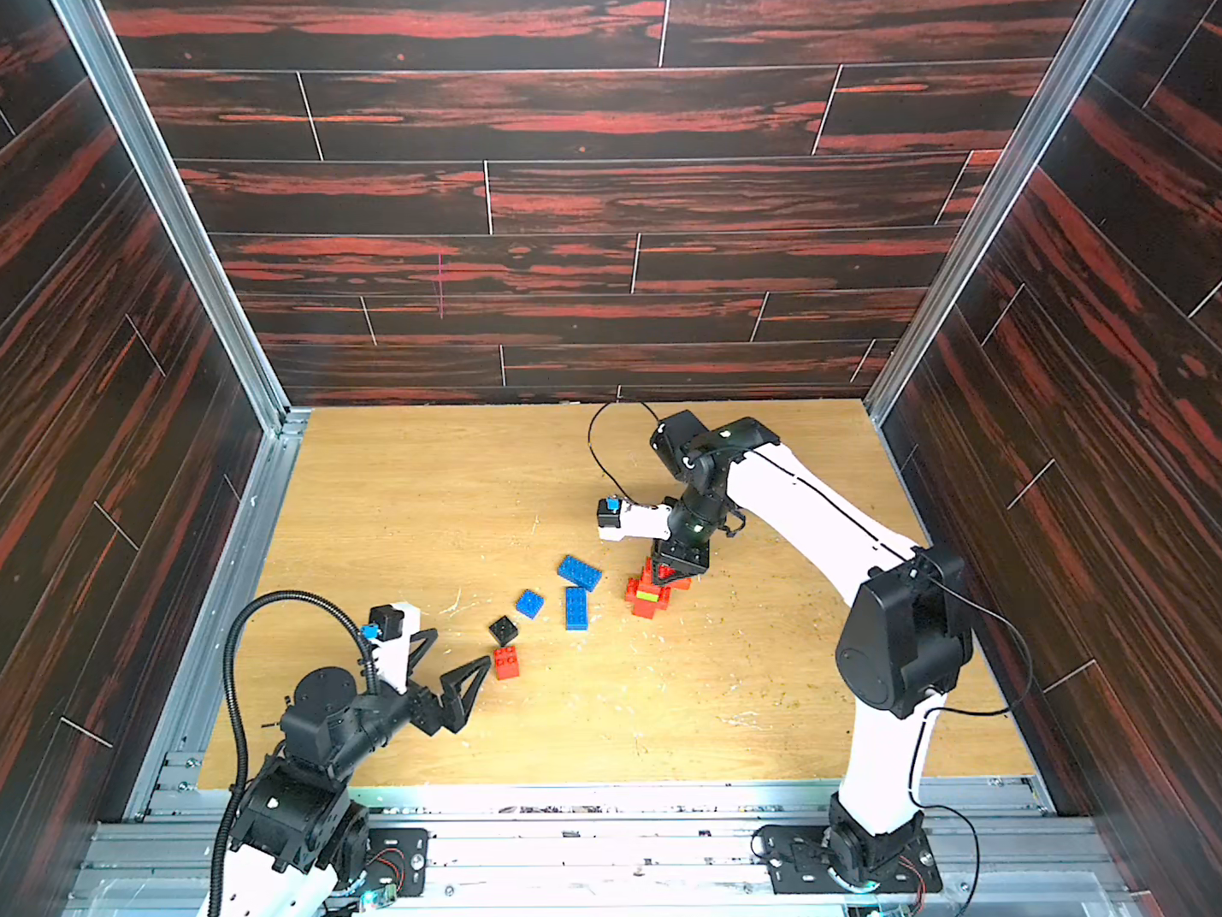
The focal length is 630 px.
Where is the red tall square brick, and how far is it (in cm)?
(507, 660), 87.8 cm
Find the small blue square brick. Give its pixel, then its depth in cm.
(528, 603), 95.4 cm
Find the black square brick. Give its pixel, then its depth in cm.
(504, 630), 92.4 cm
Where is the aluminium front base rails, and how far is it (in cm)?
(503, 854), 76.5 cm
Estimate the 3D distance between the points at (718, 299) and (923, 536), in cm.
53.8
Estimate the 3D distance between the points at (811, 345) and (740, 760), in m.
0.731
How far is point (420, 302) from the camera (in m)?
1.050
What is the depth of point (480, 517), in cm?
108.5
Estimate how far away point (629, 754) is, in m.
0.835
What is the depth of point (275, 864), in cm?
54.7
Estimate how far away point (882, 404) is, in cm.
121.5
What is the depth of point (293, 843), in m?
0.556
